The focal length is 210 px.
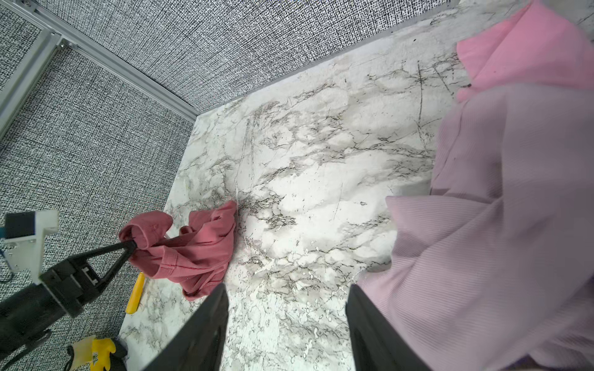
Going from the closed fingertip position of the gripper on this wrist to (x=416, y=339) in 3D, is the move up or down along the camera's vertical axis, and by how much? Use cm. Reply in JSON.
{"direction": "down", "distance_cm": 6.5}

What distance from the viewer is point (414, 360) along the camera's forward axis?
57 mm

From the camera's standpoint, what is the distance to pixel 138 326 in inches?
21.11

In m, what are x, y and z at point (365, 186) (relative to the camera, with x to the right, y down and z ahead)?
(0.107, 0.011, 0.290)

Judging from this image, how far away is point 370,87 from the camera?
0.340m

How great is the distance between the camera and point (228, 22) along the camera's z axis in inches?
17.97

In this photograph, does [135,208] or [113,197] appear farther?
[135,208]

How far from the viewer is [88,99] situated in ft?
1.987

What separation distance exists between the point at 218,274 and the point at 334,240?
0.240 m

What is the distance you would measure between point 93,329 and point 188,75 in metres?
0.752

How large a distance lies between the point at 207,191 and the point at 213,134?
0.600 ft

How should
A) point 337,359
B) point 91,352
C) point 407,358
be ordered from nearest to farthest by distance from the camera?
point 407,358 < point 337,359 < point 91,352

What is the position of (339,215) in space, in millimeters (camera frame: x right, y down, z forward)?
(73, 51, 299)

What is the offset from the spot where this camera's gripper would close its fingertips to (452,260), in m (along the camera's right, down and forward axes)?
(0.122, 0.007, 0.059)

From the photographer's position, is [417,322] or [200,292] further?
[200,292]

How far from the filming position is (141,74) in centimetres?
67.8

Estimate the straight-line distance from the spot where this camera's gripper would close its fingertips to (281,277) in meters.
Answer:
0.249

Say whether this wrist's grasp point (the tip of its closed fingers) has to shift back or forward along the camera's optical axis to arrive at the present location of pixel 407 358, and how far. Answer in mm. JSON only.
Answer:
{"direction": "back", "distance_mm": 37}

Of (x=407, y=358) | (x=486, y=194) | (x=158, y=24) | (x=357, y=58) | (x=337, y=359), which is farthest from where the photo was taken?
(x=158, y=24)

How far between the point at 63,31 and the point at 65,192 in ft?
1.304

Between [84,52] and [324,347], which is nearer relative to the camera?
[324,347]

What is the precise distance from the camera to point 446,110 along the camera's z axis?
0.258 meters

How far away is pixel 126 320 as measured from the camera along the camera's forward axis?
58.4 cm

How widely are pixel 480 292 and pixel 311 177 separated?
0.806 feet

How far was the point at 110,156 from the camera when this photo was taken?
64.2cm

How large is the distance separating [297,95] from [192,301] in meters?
0.467

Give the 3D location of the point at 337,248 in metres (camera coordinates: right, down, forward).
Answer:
(0.067, 0.090, 0.285)
